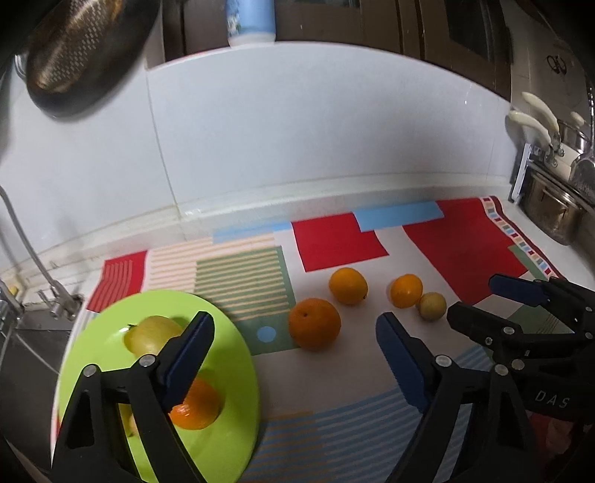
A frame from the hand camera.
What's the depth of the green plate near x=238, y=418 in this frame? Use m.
0.120 metres
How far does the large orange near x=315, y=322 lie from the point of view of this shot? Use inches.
6.4 inches
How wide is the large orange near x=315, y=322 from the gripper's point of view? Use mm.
40 millimetres
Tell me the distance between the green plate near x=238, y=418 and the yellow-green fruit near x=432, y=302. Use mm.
184 millimetres
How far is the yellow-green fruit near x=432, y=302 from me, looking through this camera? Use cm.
17.7 centimetres
